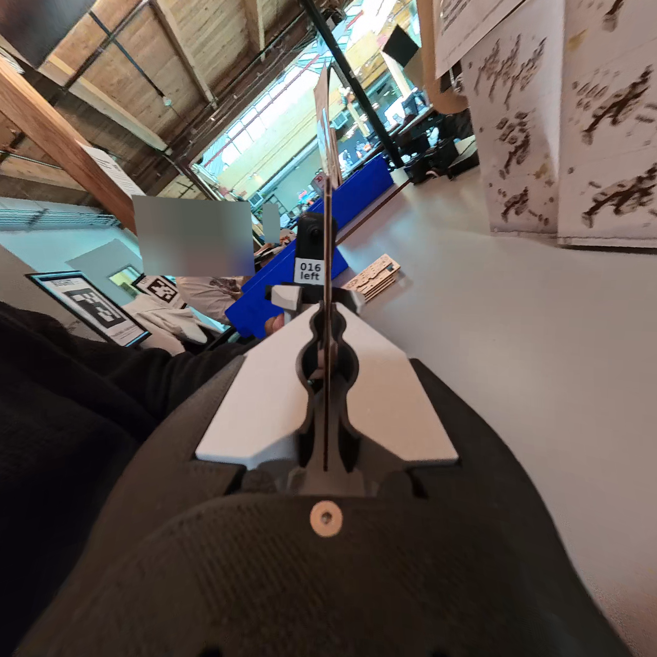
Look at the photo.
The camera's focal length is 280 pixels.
(1) Measure the printed white box near (569,142) to the wooden parts sheet near (327,249), straight line.
Solution: 0.202 m.
(2) For this image, determine the depth of the printed white box near (569,142).
Solution: 0.194 m.
(3) How far does the blue bin near (255,305) lie from the point of view of this shot?
Solution: 0.594 m.
(4) From the camera, how far is the wooden parts sheet near (327,249)?
Solution: 0.135 m.
